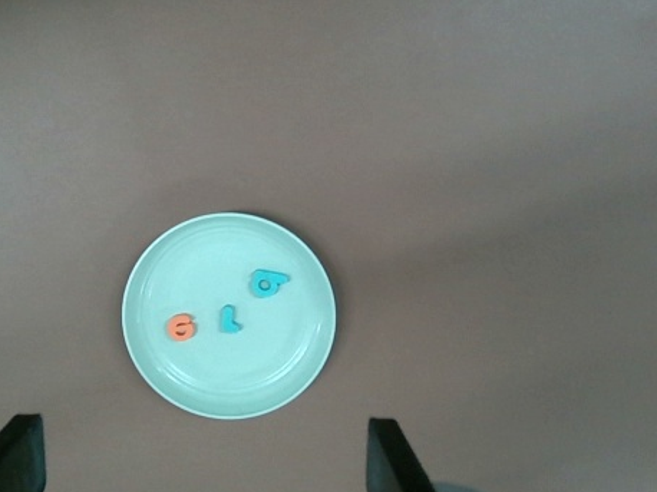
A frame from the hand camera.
The forward distance from the fingertips along the gripper's pointing direction to the green plate at column 228, row 385 is 36.7 cm.
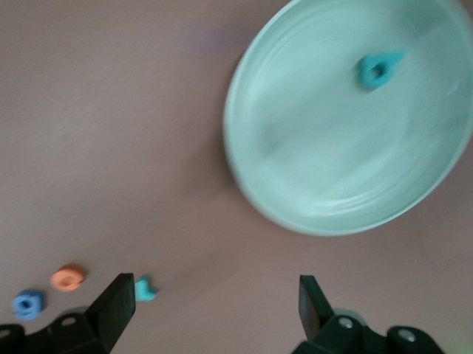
The forward distance from the fingertips along the gripper's pointing direction to the green plate at column 295, row 200 is 10.1 cm.
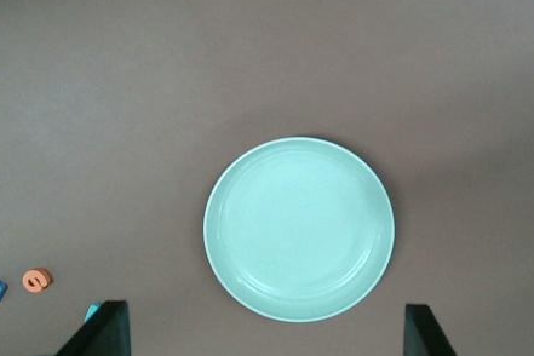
The forward distance from the fingertips along the gripper's pointing direction to the green plate at column 299, row 228 is 33.8 cm.
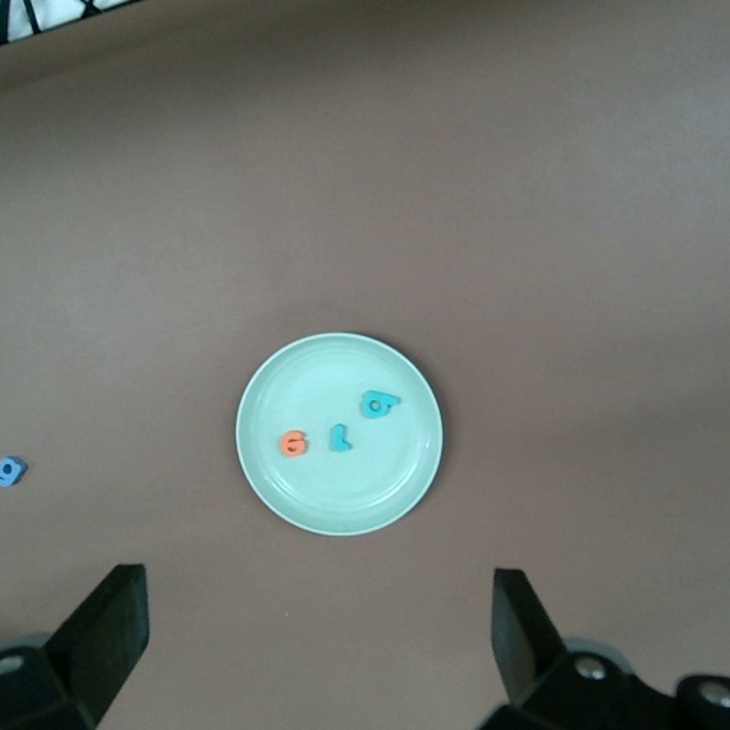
The forward distance from the fingertips along the gripper's pointing direction to the green plate at column 332, row 382 is 41.8 cm.
